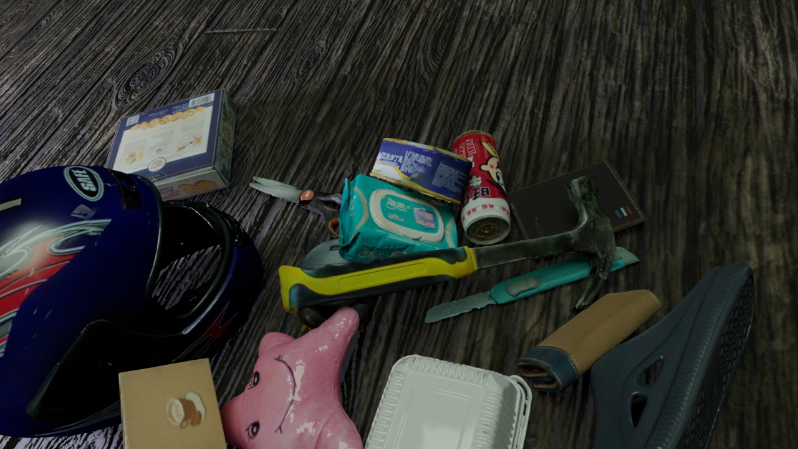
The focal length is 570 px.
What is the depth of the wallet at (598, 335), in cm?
50.2
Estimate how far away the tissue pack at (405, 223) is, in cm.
60.4
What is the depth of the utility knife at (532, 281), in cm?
58.2
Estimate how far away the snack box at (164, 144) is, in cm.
84.4
